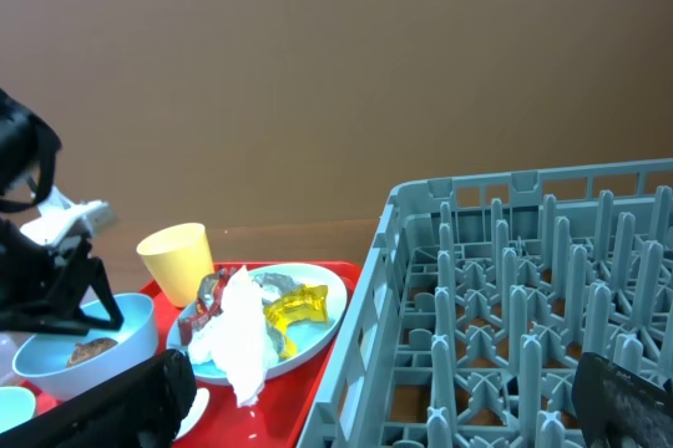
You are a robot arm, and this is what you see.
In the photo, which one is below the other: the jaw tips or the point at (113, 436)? the point at (113, 436)
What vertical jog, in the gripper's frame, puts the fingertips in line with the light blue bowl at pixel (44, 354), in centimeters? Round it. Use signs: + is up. -20
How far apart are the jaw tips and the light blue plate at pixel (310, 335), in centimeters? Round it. 30
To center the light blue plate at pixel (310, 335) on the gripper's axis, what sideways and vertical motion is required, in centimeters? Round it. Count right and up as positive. (-7, -19)
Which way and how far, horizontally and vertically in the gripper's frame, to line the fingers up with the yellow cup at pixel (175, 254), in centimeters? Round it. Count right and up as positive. (-23, -14)
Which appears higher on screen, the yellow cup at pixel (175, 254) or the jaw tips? the yellow cup at pixel (175, 254)
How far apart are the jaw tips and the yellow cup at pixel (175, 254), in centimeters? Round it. 41
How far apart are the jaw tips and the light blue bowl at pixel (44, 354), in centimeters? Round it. 44
